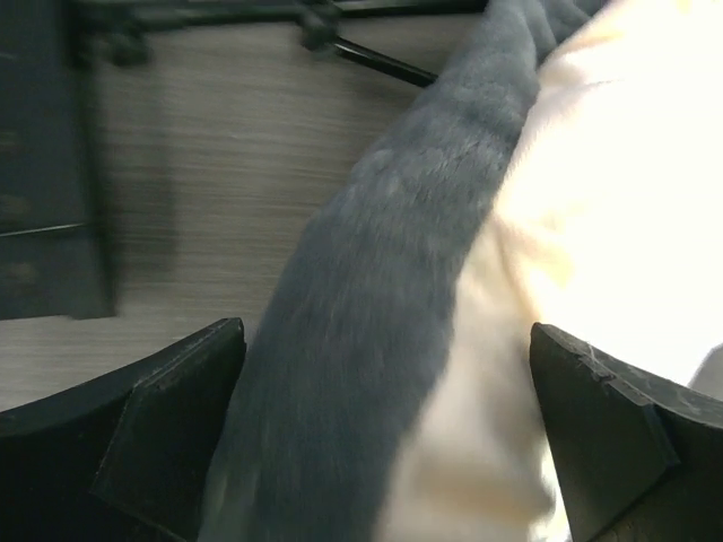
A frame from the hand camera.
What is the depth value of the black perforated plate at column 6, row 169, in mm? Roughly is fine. 313
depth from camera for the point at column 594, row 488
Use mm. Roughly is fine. 99
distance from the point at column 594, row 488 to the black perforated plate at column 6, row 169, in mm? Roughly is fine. 359
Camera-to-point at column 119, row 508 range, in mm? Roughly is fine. 85
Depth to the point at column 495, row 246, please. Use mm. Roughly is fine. 150
